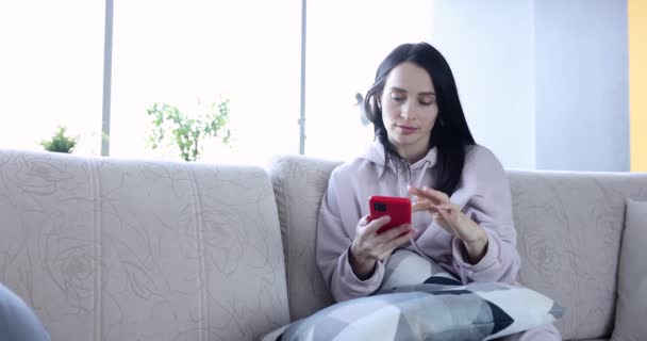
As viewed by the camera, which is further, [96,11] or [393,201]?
[96,11]

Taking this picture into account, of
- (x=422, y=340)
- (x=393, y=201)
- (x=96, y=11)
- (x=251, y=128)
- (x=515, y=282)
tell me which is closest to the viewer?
(x=422, y=340)

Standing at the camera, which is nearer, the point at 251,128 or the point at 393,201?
the point at 393,201

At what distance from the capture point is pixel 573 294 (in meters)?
1.64

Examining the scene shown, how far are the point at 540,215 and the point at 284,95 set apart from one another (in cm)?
325

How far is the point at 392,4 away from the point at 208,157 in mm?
1980

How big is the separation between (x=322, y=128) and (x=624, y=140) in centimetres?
217

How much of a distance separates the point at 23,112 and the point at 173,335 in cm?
290

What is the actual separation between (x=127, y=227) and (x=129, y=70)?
295 centimetres

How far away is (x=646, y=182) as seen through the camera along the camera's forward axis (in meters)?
1.87

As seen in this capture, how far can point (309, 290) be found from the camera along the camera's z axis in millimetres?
1449

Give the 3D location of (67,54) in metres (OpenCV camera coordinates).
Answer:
(-1.59, -0.72, 3.76)

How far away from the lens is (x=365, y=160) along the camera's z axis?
1.56m

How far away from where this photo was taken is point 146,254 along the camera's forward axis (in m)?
1.21

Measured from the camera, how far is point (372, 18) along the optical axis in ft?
16.0

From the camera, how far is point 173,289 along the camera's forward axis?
1.21 meters

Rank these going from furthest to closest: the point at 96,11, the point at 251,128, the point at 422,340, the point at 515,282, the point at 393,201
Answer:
1. the point at 251,128
2. the point at 96,11
3. the point at 515,282
4. the point at 393,201
5. the point at 422,340

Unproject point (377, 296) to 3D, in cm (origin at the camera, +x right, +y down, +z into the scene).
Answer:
(10, 23, 109)

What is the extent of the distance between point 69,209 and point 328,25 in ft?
12.7

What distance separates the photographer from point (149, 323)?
1.17 m

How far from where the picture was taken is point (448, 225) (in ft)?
4.19

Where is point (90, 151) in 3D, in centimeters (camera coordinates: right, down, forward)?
(-143, -11, 371)

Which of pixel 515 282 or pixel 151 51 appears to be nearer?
pixel 515 282
